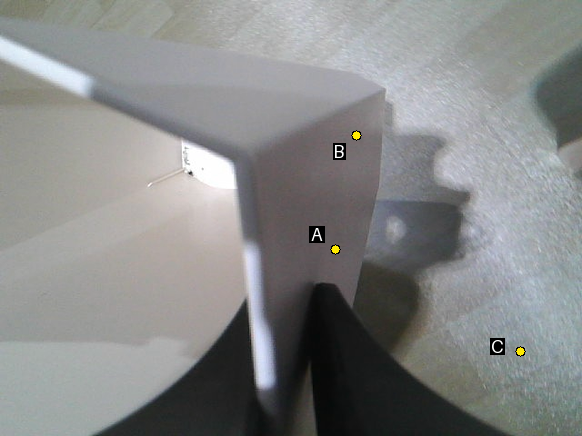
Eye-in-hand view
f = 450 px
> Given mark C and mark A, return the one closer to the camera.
Mark A
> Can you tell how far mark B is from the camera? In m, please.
0.172 meters
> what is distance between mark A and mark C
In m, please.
0.607 meters
